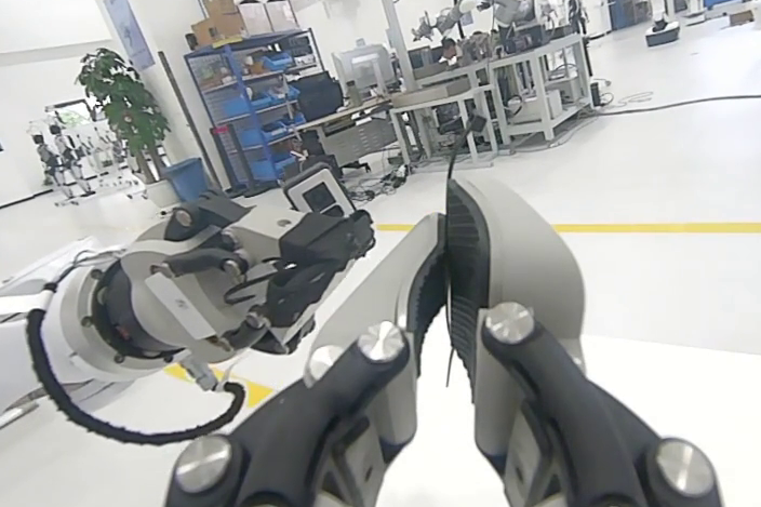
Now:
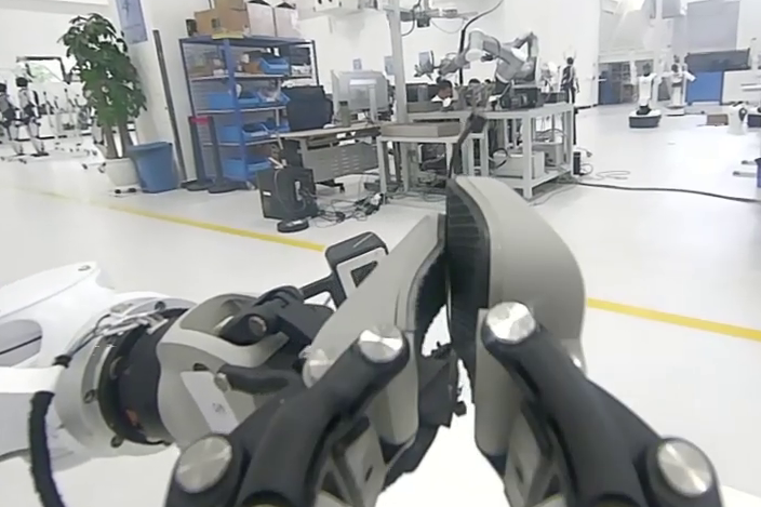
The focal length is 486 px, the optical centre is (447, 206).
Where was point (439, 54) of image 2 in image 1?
[434, 13]
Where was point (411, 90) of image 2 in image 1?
[414, 56]
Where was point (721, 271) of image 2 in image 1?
[759, 172]
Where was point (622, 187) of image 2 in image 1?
[646, 109]
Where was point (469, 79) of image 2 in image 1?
[472, 32]
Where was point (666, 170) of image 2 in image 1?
[691, 81]
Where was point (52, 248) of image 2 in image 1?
hidden
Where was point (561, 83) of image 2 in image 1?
[568, 16]
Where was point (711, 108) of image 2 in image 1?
[733, 7]
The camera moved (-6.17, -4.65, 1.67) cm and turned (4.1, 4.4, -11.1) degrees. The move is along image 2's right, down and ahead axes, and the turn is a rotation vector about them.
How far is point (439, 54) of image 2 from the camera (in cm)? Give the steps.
Match in image 1: (434, 13)
Lens distortion: small
With the camera's turn undone = (434, 13) rotated by (-4.1, -4.4, 11.1) degrees = (431, 49)
Shift in x = 431 - 439 = -8 px, too small to triangulate
Depth by eye: about 434.8 cm
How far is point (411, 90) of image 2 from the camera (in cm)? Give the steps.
Match in image 1: (414, 56)
Lens distortion: small
With the camera's turn undone = (414, 56) rotated by (-4.1, -4.4, 11.1) degrees = (403, 85)
Shift in x = 403 - 411 = -8 px, too small to triangulate
Depth by eye: about 418.6 cm
